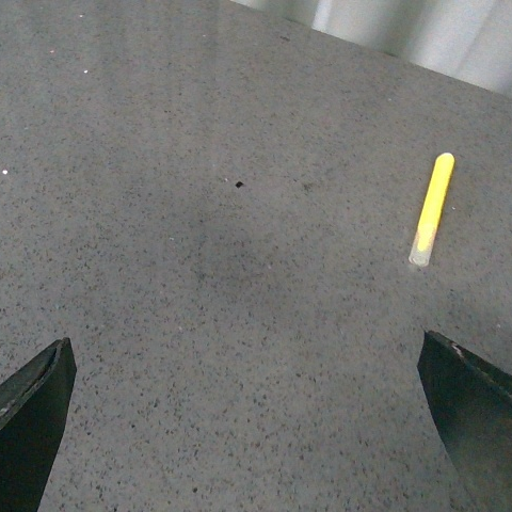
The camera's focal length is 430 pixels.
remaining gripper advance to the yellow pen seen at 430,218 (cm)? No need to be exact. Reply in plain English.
The remaining forward travel before the fingers are even with the yellow pen seen at 430,218 is 26cm.
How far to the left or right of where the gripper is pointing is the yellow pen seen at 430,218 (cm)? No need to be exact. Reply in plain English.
Lining my fingers up with the yellow pen seen at 430,218 takes a sideways move of 19cm to the right.
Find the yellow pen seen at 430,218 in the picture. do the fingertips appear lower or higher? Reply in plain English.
The fingertips are lower in the picture.
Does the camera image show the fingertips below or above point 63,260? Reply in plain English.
The fingertips appear below point 63,260 in the camera image.
